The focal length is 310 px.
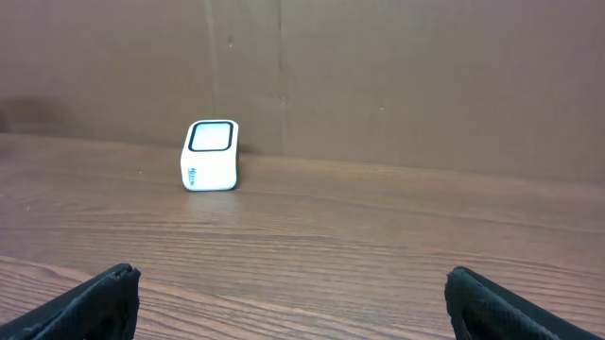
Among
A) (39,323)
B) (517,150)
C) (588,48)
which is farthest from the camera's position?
(517,150)

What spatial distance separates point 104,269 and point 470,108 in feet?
1.99

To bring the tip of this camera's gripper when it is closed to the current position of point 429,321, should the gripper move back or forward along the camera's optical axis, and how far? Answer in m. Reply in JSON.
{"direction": "forward", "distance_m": 0.197}

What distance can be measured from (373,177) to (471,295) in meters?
0.50

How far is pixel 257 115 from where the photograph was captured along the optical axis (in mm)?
633

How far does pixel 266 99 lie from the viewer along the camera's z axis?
61.5 centimetres

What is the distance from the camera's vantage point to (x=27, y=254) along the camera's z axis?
37.2 centimetres

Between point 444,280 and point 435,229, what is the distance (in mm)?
100

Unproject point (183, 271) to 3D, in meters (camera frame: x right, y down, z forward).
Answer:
(-0.132, 0.117, 0.349)

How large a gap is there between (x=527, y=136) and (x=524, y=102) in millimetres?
63

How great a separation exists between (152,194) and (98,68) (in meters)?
0.37

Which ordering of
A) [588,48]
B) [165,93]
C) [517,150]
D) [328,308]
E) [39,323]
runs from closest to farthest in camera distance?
[39,323] < [328,308] < [588,48] < [517,150] < [165,93]

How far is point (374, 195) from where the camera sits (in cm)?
51.1

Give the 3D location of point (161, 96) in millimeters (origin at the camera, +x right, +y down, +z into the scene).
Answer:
(-302, -157, 666)

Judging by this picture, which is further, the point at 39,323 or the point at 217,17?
the point at 217,17

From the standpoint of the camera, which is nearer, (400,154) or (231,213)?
(231,213)

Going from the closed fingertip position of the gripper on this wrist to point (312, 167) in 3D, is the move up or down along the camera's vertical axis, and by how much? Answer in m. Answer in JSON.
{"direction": "up", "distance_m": 0.037}

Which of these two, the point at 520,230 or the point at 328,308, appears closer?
the point at 328,308

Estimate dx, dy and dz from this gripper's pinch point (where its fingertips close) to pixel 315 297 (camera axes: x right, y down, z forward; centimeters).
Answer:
(1.6, 9.9, 22.1)

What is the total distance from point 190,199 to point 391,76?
40.7 cm

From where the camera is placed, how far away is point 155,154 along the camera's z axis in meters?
0.67

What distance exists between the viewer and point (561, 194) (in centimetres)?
51.6

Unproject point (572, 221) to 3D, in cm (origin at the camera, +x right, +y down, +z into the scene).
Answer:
(39.9, 7.7, 44.4)

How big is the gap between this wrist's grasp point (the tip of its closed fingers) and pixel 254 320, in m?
0.23

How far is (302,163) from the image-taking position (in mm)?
622

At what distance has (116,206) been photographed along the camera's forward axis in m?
0.47

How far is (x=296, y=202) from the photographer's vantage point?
487 mm
